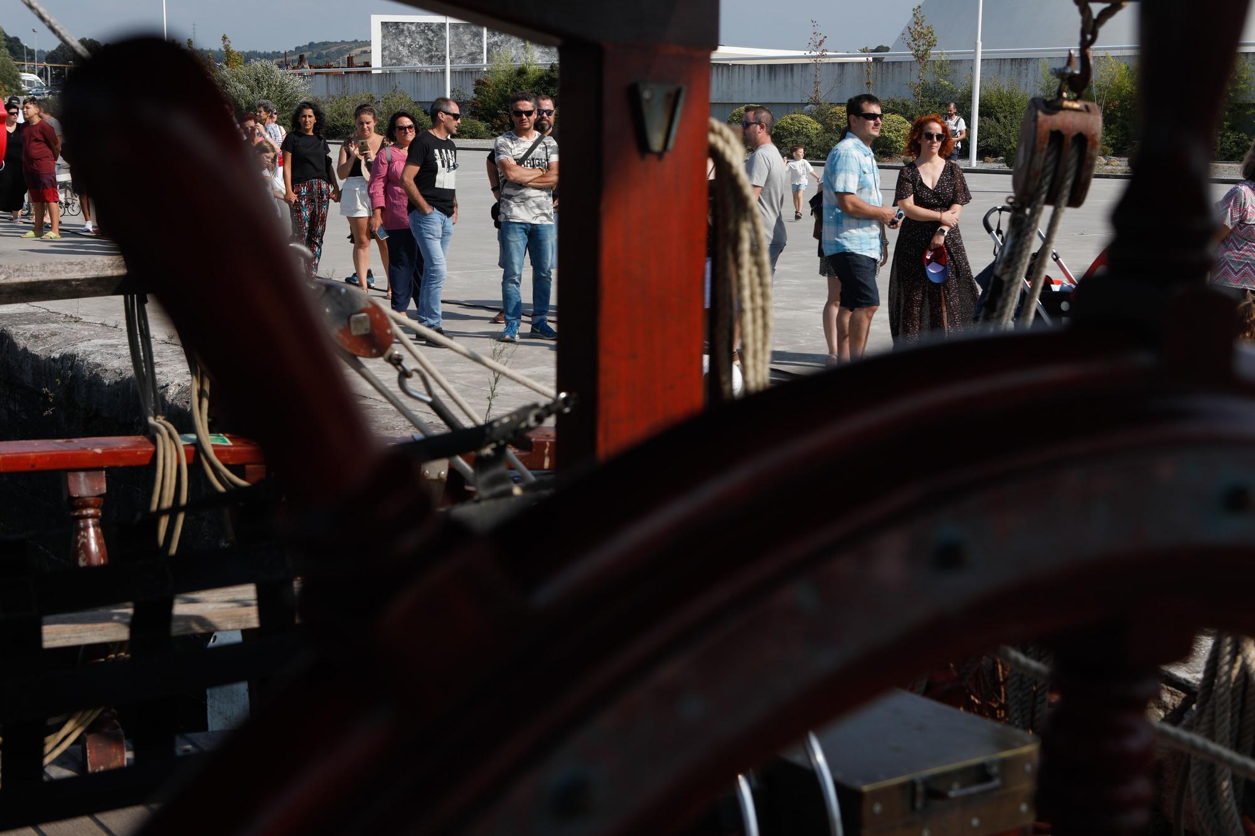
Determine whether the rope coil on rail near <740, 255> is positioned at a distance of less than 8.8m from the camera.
Yes
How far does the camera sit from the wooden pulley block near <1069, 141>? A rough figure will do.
4.3m
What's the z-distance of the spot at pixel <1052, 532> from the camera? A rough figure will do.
2.8m
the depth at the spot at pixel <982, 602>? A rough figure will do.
2.8m
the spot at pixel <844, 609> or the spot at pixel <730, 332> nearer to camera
The spot at pixel <844, 609>
